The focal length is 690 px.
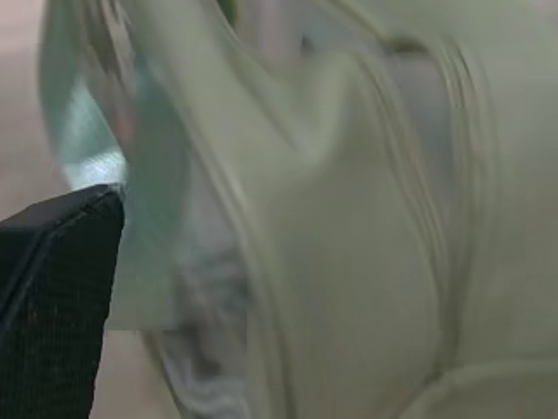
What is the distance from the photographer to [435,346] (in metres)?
0.166

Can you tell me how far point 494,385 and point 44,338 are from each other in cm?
13.6

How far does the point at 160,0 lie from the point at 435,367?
0.353ft

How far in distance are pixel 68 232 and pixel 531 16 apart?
0.414 ft

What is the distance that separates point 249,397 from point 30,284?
0.091 m

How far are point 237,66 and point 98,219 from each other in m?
0.064

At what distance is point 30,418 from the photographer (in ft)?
0.235

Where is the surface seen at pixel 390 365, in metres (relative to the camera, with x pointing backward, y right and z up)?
(-0.160, 0.025, -0.035)

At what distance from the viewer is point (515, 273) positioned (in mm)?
166

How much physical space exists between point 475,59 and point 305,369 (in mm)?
77

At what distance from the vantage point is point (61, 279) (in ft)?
0.264

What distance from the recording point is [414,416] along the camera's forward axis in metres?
0.172

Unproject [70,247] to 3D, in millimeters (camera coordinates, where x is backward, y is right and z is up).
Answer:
(-83, -25, -4)

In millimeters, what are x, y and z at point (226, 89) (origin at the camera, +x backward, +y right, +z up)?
(-144, -11, 25)

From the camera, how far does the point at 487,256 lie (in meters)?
0.161

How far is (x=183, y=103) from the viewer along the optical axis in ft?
0.469

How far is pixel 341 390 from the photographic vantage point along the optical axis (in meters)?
0.154

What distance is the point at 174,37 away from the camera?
0.487 feet
